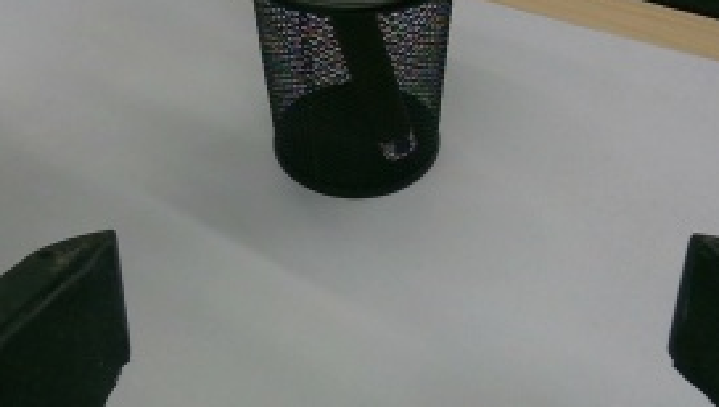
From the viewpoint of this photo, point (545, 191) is 11 in away.
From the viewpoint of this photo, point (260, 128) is 12 in away.
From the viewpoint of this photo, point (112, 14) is 15 in away.
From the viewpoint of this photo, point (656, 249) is 10 in away.
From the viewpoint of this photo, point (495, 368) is 8 in away.
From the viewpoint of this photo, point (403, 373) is 8 in away.
